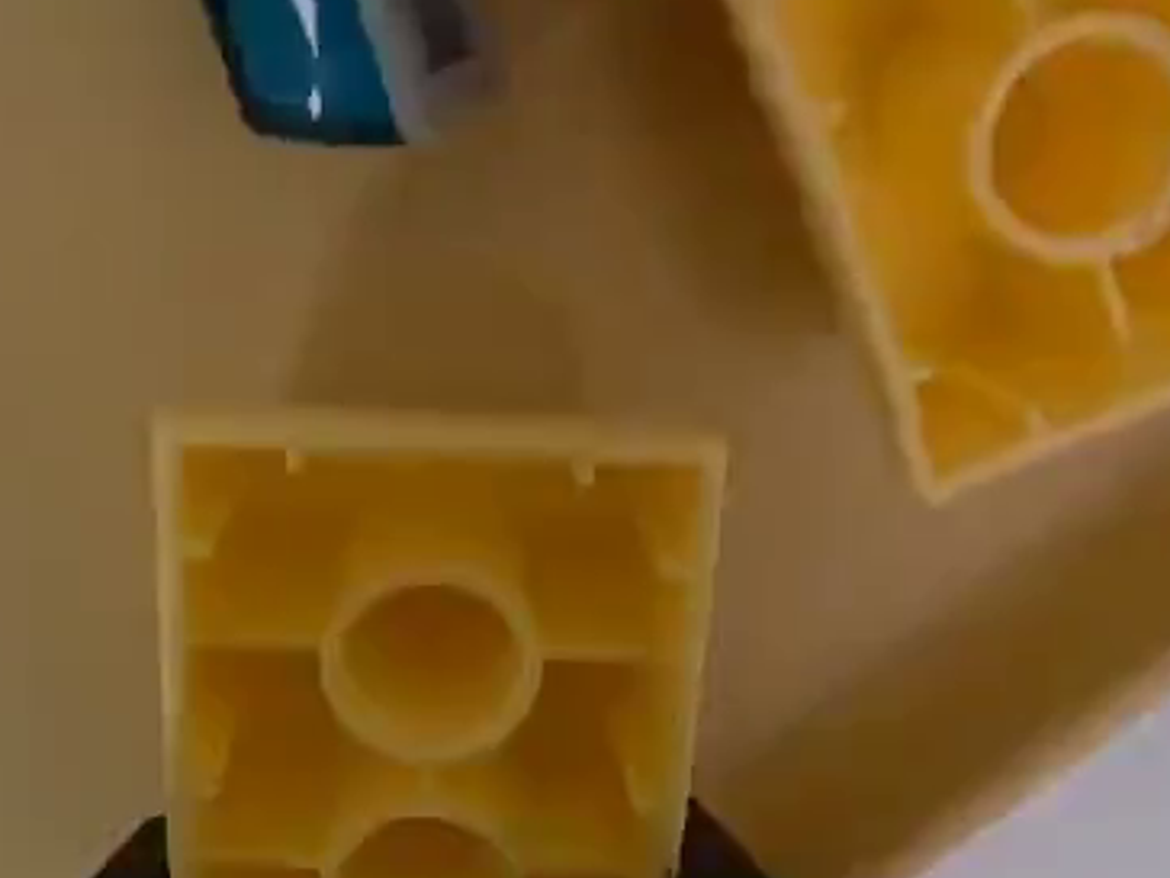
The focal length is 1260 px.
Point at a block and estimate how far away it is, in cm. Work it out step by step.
Position in the image: (435, 622)
Endpoints: (170, 751), (690, 764)
Apparent span = √((690 − 170)² + (764 − 751)²) = 520 px
True span ≈ 3.2 cm
Depth = focal length × true span ÷ apparent span = 1260 × 3.2 ÷ 520 = 7.8 cm
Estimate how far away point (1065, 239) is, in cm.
7.0
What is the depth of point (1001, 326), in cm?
7.4
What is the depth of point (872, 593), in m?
0.101
